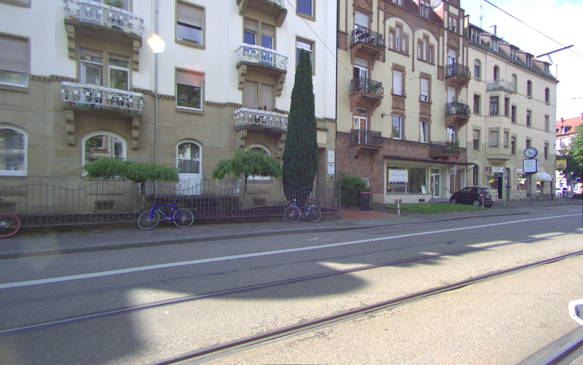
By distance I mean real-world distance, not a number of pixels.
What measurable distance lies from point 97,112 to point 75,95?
1.19 m

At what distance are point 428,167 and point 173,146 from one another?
21.4 metres

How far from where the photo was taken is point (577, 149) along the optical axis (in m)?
51.5

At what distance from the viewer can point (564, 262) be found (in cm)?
599

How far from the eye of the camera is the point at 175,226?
31.8ft

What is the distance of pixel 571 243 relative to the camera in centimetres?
808

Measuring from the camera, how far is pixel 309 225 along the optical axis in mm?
10817

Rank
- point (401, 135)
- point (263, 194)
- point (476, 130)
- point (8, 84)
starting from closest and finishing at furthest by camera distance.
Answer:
1. point (8, 84)
2. point (263, 194)
3. point (401, 135)
4. point (476, 130)

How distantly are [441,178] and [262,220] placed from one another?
73.5ft

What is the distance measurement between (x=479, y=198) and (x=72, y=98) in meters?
25.0

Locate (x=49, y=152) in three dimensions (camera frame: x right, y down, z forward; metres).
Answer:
(-10.50, -1.33, 12.87)

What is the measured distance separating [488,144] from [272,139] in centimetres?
2513

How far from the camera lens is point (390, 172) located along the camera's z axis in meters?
24.1

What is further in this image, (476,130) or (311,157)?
(476,130)

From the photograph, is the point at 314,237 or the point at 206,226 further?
the point at 206,226

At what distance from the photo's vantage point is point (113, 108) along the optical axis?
1304cm

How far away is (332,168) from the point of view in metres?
20.8

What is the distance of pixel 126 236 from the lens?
26.3 feet

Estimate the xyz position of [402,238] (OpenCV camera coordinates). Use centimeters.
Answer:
(315, 150, 866)

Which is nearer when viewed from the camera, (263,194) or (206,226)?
(206,226)

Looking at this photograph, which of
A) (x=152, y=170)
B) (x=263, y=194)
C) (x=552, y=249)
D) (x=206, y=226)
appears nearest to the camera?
(x=552, y=249)

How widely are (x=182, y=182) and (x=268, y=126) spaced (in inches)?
236

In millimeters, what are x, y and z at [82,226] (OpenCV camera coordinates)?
(-6193, 1167, 8747)
